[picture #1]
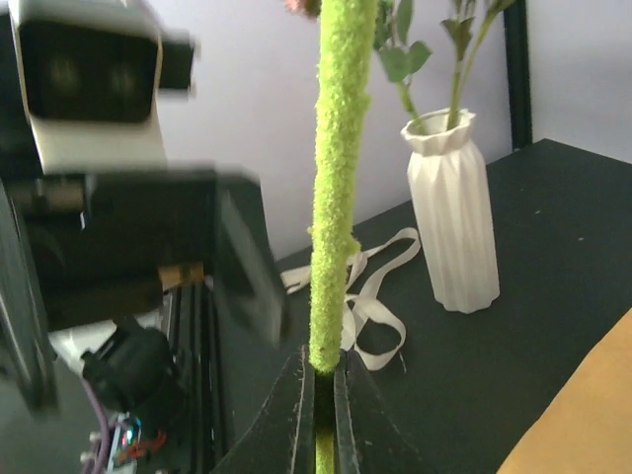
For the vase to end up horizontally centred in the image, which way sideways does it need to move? left
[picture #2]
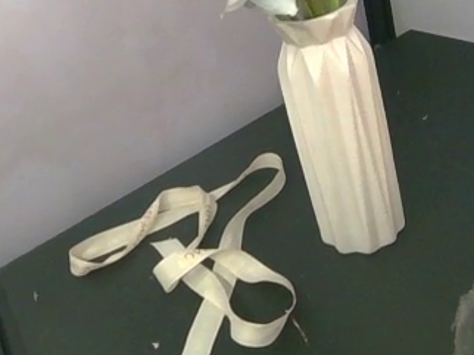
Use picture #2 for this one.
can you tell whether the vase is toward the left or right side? right
